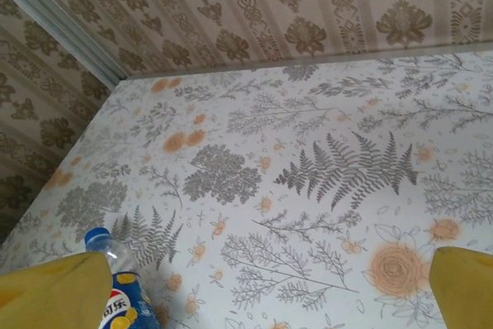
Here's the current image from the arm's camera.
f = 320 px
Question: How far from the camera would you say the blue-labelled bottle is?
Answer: 30.1 cm.

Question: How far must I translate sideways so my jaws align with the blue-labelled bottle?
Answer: 13.0 cm left.

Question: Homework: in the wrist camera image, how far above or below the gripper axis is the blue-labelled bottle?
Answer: 20.6 cm down.

